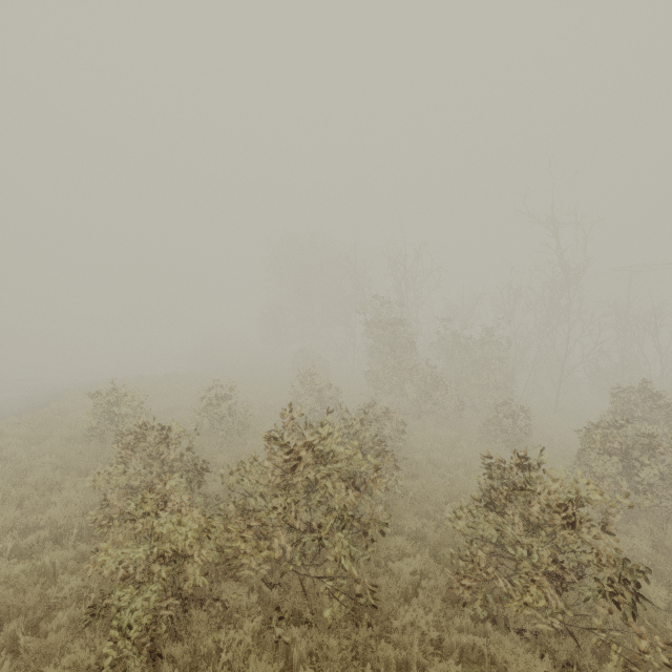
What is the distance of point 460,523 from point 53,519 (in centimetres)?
784

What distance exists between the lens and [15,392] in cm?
1677

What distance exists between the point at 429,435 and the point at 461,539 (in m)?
7.33

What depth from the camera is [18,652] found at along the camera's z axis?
14.8 feet

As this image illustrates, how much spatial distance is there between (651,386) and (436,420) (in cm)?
850

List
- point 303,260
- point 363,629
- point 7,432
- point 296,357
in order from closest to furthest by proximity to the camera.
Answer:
point 363,629 < point 7,432 < point 296,357 < point 303,260

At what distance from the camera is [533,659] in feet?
14.6

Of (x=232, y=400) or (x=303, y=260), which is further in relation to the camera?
(x=303, y=260)

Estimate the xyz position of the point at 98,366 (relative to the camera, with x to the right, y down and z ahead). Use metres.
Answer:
(-18.14, 2.36, 25.62)

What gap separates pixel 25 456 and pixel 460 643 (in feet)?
37.0

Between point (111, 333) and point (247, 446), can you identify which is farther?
point (111, 333)

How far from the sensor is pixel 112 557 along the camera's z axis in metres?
4.45

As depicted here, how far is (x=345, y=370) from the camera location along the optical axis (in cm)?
3111

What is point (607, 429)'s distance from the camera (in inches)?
364

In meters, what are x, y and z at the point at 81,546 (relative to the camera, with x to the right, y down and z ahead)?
(-4.66, 3.85, 6.14)

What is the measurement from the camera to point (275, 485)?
5.71 meters

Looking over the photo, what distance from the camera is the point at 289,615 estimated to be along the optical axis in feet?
17.1

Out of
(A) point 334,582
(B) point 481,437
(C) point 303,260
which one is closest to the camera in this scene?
(A) point 334,582

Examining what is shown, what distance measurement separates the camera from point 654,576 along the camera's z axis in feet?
22.4

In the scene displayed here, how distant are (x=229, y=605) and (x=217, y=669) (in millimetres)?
743

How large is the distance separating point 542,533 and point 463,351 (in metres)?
15.5

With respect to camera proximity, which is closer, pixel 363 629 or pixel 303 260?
pixel 363 629
